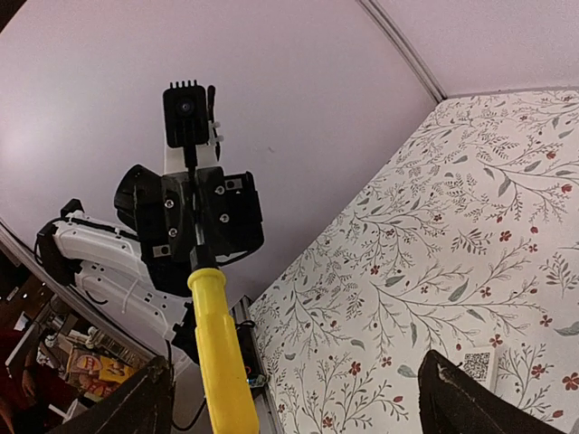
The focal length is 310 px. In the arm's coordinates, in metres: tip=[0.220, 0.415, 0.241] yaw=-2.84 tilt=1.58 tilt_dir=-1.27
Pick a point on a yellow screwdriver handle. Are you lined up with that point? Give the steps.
Yellow screwdriver handle: at (228, 393)
Where the gripper would land if it went straight down: below the image
Offset right in the image ≈ -0.029 m
Offset up in the image ≈ 0.001 m
Image right, in the arm's axes = (cos(yaw), sin(yaw)) = (cos(-2.84), sin(-2.84)) = (-0.955, -0.297)
Image up, in the arm's axes = (-sin(yaw), cos(yaw)) = (0.297, -0.955)
Move = offset right * image right + offset up * image up = -0.029 * (-0.955, -0.297) + 0.001 * (0.297, -0.955) = (0.028, 0.008) m
Goal = tip + move = (0.220, 0.415) + (0.028, 0.008) = (0.248, 0.423) m
Distance to move = sqrt(0.028^2 + 0.008^2) = 0.029 m
Lined up (within 0.02 m)? 0.029 >= 0.02, so no
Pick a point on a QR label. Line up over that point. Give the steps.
QR label: at (475, 366)
Where the gripper would land if it went straight down: below the image
Offset right in the image ≈ 0.032 m
Offset up in the image ≈ 0.081 m
Image right, in the arm's axes = (cos(yaw), sin(yaw)) = (cos(-2.84), sin(-2.84)) = (-0.955, -0.297)
Image up, in the arm's axes = (-sin(yaw), cos(yaw)) = (0.297, -0.955)
Move = offset right * image right + offset up * image up = 0.032 * (-0.955, -0.297) + 0.081 * (0.297, -0.955) = (-0.007, -0.087) m
Goal = tip + move = (0.220, 0.415) + (-0.007, -0.087) = (0.213, 0.328) m
Distance to move = sqrt((-0.007)^2 + (-0.087)^2) = 0.087 m
Lined up before moving (within 0.02 m)? 0.087 >= 0.02, so no
